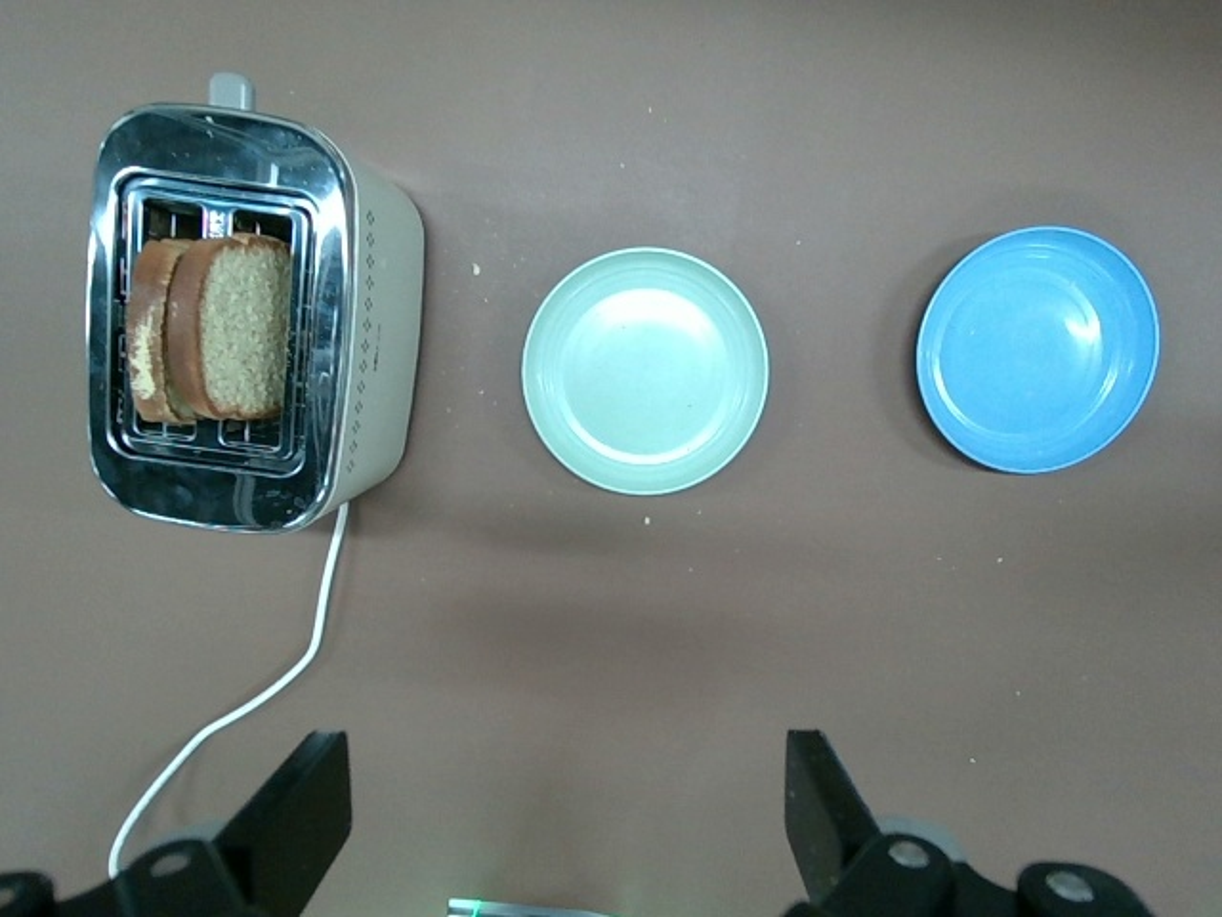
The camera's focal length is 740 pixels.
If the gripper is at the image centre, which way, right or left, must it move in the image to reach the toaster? left
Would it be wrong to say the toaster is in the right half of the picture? yes
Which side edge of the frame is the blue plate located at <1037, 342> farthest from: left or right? left
